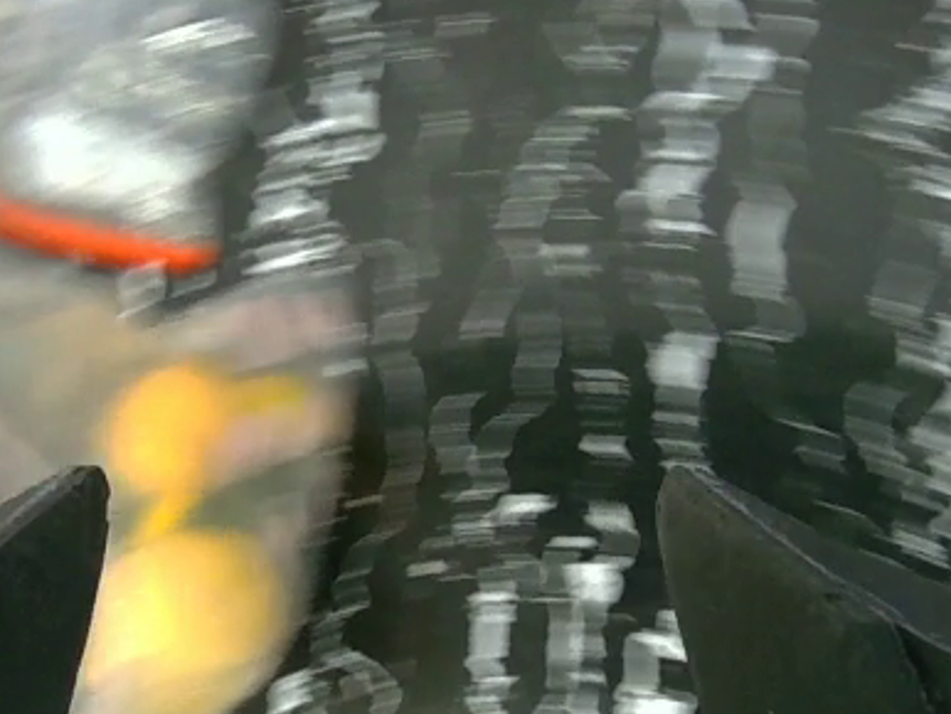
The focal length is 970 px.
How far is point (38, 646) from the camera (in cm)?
12.1
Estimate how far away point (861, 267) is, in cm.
43.4
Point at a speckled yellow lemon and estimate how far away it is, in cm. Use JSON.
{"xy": [193, 609], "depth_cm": 36.0}
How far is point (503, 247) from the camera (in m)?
0.51
